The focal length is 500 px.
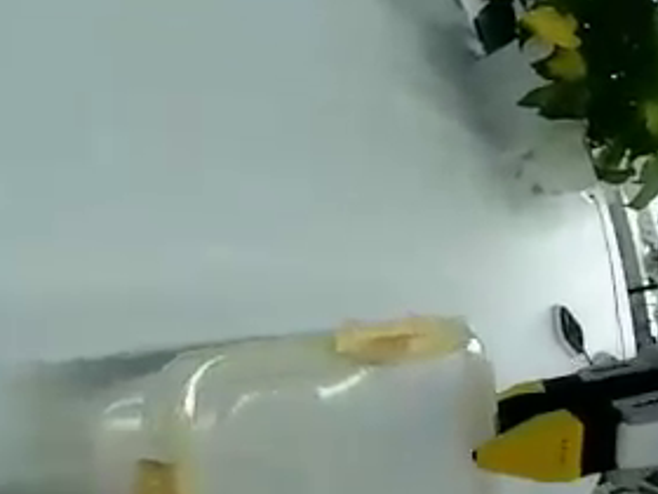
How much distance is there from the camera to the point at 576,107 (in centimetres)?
49.4

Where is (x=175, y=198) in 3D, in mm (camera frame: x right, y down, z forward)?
(-66, -22, 209)

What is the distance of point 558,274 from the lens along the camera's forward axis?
0.63 meters

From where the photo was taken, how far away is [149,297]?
18.6 cm

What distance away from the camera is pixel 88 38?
19.7 centimetres

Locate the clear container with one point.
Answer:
(306, 443)

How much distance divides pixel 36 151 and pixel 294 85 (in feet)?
0.57

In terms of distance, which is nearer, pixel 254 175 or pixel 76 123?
pixel 76 123

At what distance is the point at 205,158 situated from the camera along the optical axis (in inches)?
8.97

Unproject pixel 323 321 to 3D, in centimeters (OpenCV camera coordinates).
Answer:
(-0.3, 3.8, 25.7)

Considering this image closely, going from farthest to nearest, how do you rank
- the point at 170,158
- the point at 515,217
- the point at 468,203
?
the point at 515,217 → the point at 468,203 → the point at 170,158

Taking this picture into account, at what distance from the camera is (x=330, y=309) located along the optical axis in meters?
0.26

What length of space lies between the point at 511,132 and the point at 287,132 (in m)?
0.42

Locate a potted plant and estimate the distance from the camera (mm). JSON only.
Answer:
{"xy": [609, 45], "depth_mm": 442}

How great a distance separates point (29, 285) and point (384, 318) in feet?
0.67

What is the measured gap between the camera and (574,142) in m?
0.54

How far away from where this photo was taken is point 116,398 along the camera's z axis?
164 mm

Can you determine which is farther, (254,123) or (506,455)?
(254,123)
